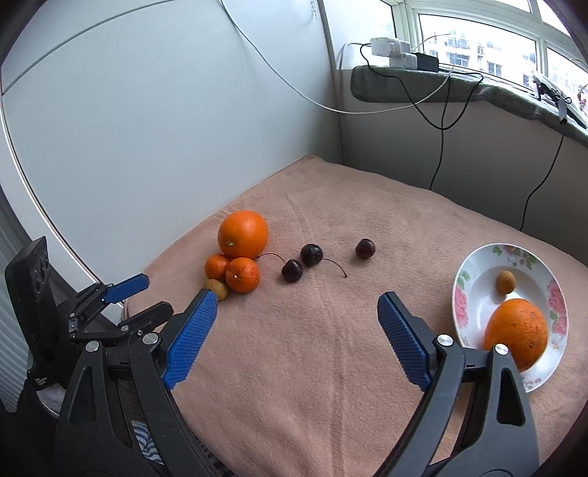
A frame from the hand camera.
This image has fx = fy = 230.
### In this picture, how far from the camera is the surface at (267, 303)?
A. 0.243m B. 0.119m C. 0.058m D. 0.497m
A.

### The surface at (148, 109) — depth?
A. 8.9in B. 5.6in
A.

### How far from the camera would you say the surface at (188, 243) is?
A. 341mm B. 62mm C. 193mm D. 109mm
A.

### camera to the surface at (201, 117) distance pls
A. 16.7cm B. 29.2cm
B.

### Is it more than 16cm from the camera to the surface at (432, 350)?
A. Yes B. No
B.

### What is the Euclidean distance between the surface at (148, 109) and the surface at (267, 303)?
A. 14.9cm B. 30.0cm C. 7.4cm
B.

